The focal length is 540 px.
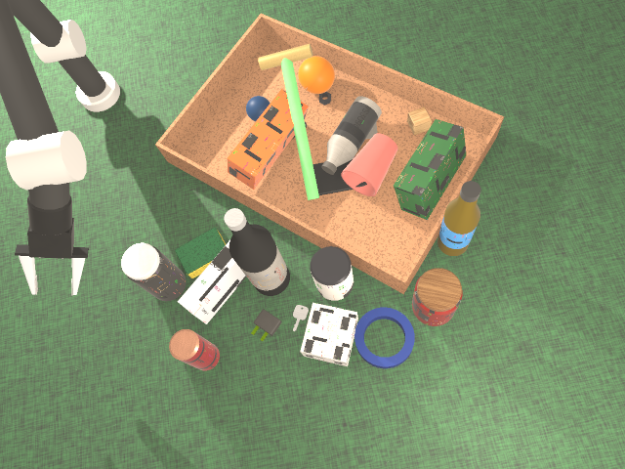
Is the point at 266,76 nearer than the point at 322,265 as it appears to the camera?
No

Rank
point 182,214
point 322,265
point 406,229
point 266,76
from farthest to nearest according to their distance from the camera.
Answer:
point 266,76
point 182,214
point 406,229
point 322,265

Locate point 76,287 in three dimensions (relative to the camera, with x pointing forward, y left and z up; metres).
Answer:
(0.951, 0.418, -0.094)

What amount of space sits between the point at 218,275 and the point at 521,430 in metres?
0.60

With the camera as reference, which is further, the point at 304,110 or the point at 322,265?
the point at 304,110

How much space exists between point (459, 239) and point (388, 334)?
22.0cm

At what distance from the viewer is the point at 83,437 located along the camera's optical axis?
100.4cm

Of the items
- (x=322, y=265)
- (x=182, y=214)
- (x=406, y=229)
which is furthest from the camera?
(x=182, y=214)

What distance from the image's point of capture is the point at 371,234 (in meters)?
1.09

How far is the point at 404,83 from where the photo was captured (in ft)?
3.76

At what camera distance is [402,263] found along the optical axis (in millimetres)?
1055

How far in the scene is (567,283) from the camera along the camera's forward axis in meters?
1.01

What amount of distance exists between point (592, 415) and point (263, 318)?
1.979 ft

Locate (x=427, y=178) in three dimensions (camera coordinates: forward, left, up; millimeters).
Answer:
(1006, -215, 105)

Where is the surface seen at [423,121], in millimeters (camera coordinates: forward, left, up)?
(1126, -232, 236)

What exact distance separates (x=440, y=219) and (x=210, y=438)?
1.915ft

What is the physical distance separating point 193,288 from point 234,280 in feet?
0.29

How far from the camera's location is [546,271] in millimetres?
1020

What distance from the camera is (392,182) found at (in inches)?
44.24

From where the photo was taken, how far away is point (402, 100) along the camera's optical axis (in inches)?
47.09

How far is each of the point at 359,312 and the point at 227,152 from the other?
0.47 metres

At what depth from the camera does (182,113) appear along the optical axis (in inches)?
45.80
